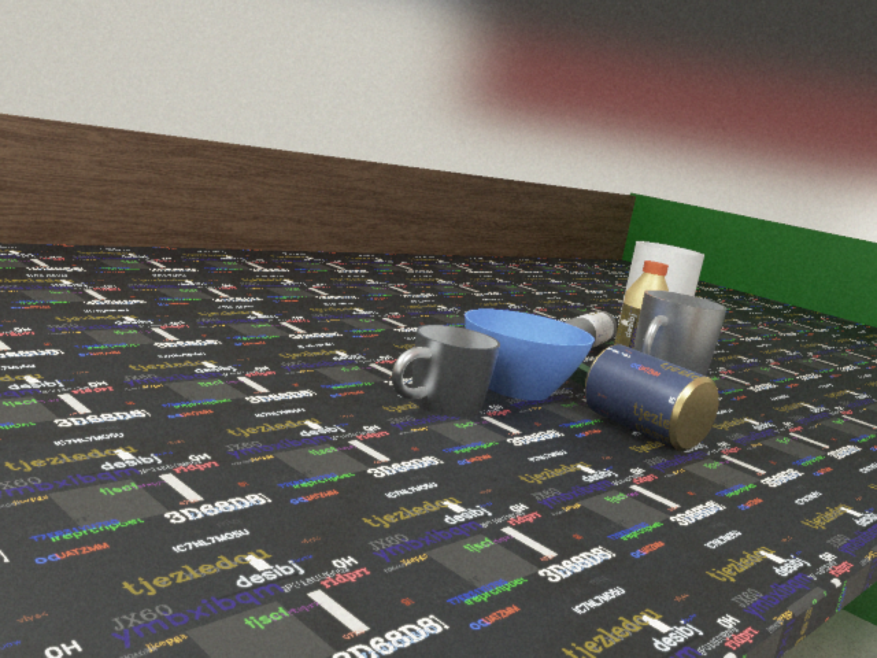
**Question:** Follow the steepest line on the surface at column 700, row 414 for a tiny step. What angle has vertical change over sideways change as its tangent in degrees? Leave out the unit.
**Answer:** 90

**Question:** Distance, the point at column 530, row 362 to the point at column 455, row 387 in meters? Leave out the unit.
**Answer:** 0.102

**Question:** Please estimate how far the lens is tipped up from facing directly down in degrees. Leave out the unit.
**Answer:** 77

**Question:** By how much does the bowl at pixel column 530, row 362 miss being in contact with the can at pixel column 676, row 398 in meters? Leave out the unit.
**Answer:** 0.014

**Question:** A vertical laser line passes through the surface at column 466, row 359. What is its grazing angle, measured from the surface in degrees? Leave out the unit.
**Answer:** 3

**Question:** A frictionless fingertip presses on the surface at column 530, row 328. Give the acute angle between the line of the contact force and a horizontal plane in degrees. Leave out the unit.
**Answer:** 18

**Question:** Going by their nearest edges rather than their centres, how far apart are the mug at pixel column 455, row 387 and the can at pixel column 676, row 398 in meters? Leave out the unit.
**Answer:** 0.100

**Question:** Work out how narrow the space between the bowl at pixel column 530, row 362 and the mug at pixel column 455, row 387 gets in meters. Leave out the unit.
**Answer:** 0.012

